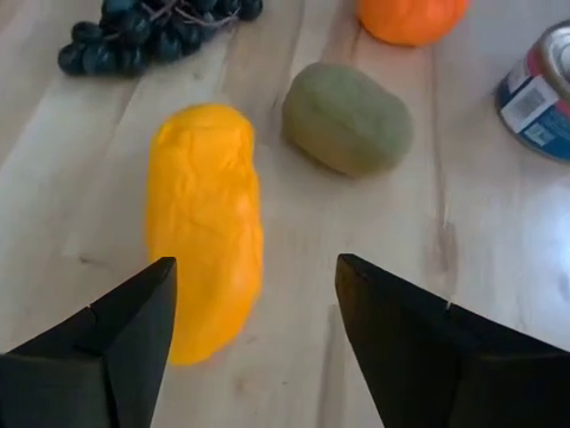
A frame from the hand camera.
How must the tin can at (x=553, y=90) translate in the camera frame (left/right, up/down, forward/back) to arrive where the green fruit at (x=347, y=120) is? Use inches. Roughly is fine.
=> left: 5 inches / down: 1 inch / back: 1 inch
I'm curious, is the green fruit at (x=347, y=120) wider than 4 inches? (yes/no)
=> no
